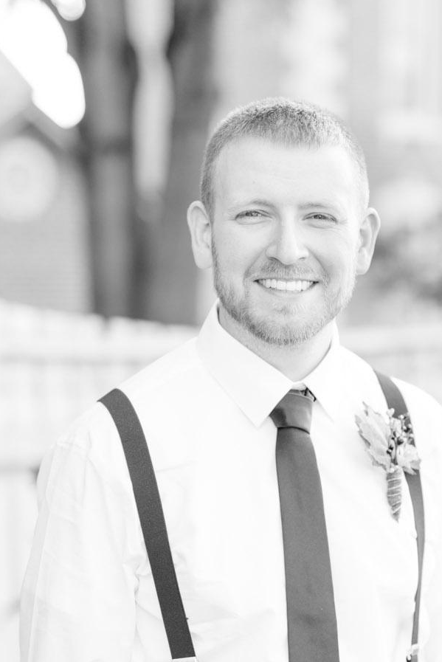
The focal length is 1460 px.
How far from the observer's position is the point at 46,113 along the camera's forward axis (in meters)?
18.4

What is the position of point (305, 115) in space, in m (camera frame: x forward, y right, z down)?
(1.98, 0.11, -0.28)

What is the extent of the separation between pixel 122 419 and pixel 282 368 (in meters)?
0.25

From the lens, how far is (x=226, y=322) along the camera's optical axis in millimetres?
2065

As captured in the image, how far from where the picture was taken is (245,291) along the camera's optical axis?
6.50 ft

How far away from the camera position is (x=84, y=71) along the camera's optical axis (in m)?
7.62

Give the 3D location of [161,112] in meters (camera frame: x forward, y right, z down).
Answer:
(16.98, -0.66, -2.45)

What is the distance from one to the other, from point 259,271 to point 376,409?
31cm

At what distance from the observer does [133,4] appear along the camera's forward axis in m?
16.3

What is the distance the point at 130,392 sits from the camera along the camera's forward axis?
1993 mm

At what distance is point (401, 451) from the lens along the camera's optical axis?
204cm

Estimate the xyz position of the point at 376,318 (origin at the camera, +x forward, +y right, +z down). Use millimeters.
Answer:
(15892, 1693, -137)

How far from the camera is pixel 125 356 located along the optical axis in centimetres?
496

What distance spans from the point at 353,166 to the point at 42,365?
2906 mm

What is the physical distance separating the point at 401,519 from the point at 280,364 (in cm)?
28

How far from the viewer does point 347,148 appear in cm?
202
